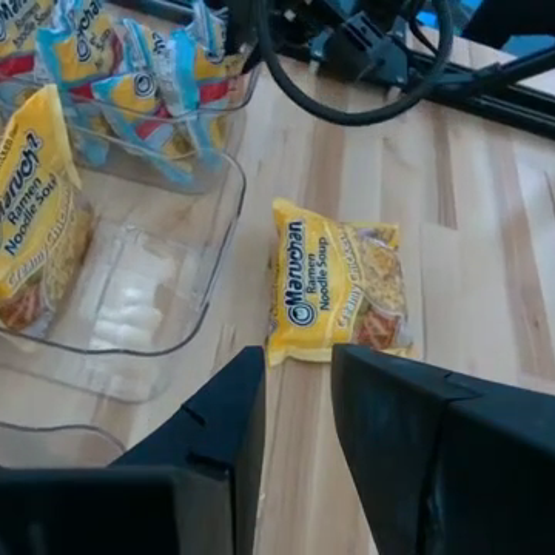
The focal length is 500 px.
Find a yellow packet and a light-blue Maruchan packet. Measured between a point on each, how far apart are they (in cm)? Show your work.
Yellow packet: at (336, 302), depth ~ 40.1 cm
Light-blue Maruchan packet: at (80, 48), depth ~ 41.3 cm
Gap in the image plane ~ 29.8 cm
Depth gap = 41.3 - 40.1 = 1.2 cm
Straight-line distance = sqrt(gap in the image plane**2 + depth gap**2) = sqrt(29.8**2 + 1.2**2) = 29.8 cm
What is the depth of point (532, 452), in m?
0.046
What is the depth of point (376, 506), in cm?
8.3
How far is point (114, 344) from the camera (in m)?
0.376
